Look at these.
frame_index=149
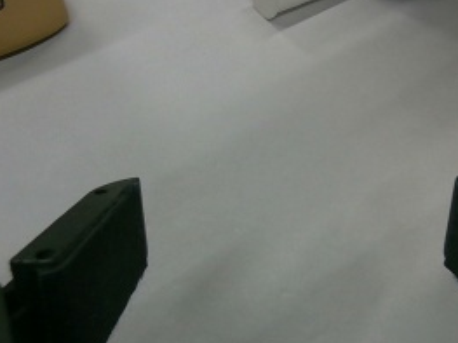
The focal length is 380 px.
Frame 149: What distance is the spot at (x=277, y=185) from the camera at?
14.2 centimeters
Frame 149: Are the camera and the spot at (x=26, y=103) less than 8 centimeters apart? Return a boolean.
false
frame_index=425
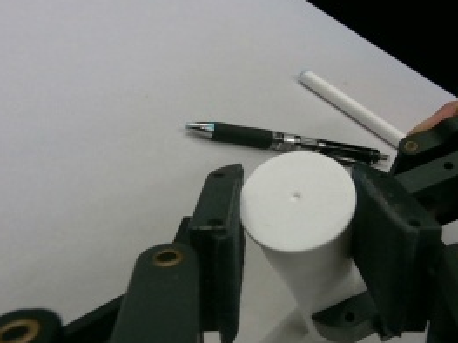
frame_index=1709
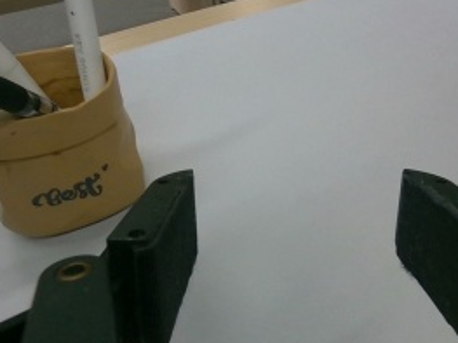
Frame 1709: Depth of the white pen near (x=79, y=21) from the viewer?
19.0 centimeters
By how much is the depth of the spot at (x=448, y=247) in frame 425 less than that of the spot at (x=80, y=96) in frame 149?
10.9 centimeters
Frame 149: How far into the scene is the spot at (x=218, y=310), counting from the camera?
11.8 centimeters
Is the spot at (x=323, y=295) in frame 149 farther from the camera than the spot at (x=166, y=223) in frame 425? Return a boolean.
false
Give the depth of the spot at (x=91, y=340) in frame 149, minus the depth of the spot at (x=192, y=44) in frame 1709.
-30.6 centimeters
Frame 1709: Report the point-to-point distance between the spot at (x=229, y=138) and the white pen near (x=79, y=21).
12.2 centimeters
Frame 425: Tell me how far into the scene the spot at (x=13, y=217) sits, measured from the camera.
17.0 centimeters
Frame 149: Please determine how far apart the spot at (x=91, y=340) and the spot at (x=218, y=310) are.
5.3 centimeters
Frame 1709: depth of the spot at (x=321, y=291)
18.5 centimeters
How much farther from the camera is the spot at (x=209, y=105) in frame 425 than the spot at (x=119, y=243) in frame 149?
19.4 centimeters
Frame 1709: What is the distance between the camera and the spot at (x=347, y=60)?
33.9 centimeters
